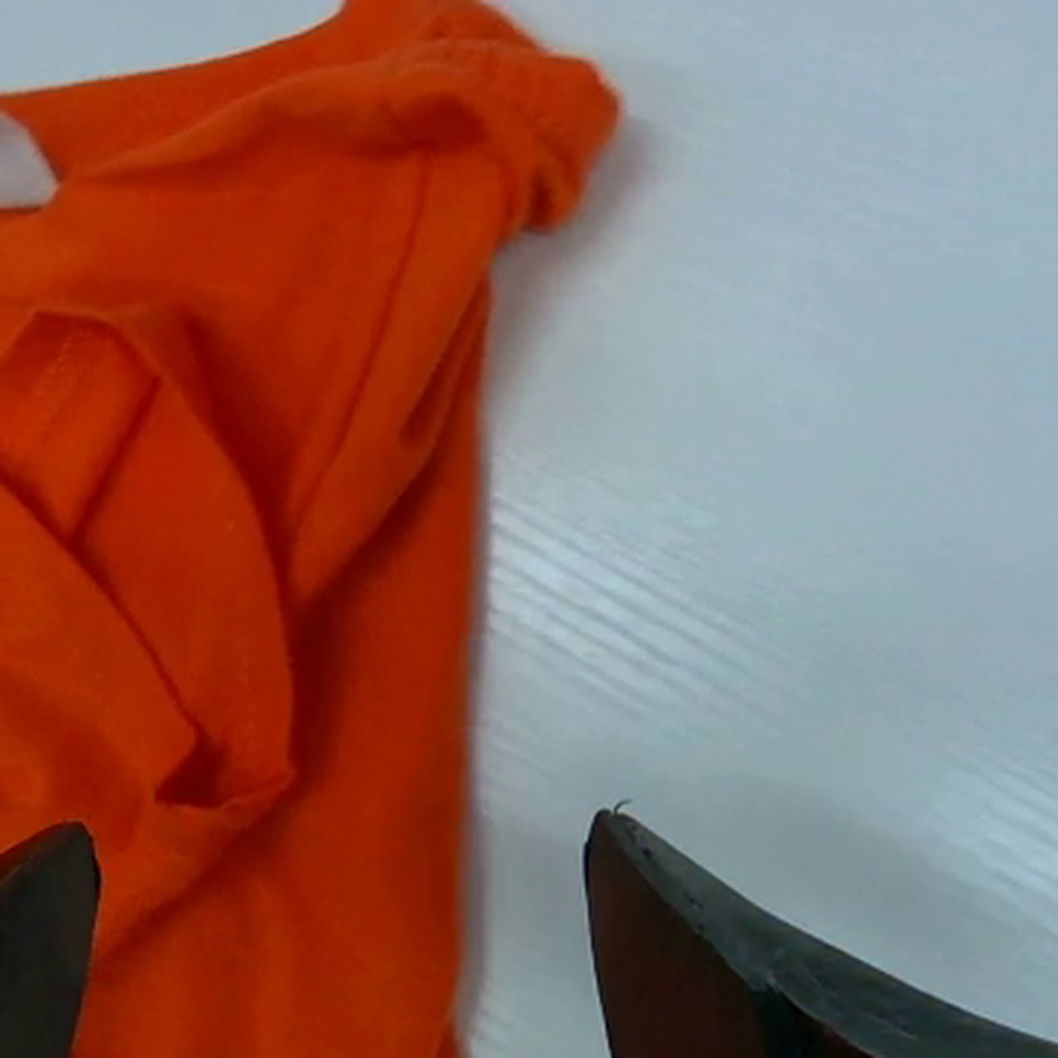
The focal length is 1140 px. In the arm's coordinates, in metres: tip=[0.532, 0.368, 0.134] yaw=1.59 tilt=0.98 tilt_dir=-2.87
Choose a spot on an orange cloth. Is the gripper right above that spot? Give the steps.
Orange cloth: pixel (64, 508)
Spot straight below the gripper: (515, 804)
Gap right in the image ≈ -0.097 m
Gap up in the image ≈ 0.066 m
Image right, in the arm's axes = (cos(yaw), sin(yaw)) = (cos(1.59), sin(1.59)) = (-0.019, 1.000)
Image up, in the arm's axes = (-sin(yaw), cos(yaw)) = (-1.000, -0.019)
Move = gap right · image right + gap up · image up = -0.097 · (-0.019, 1.000) + 0.066 · (-1.000, -0.019) = (-0.064, -0.098) m
New position = tip + move = (0.532, 0.368) + (-0.064, -0.098) = (0.468, 0.270) m
Distance to move = √((-0.064)² + (-0.098)²) = 0.117 m
Lined up (within 0.02 m)? 0.117 ≥ 0.02, so no
